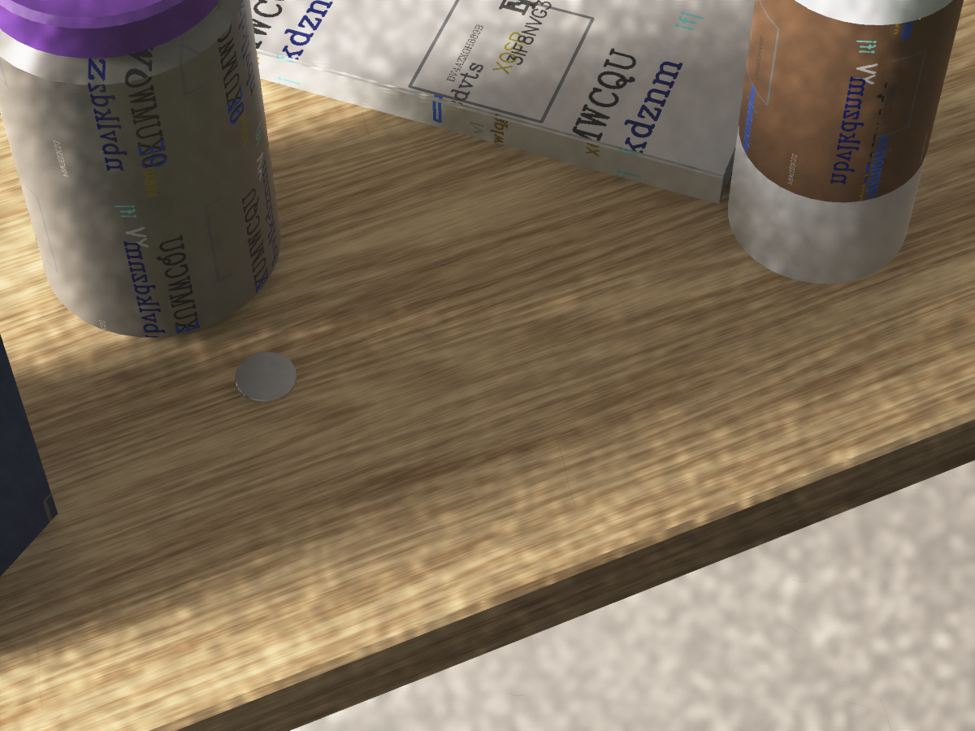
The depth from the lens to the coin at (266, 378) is 64.4 cm.
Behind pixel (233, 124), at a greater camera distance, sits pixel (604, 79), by 10.8 cm.
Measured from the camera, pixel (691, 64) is 70.9 cm away.
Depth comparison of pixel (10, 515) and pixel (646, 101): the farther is pixel (646, 101).
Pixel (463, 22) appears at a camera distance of 72.2 cm.
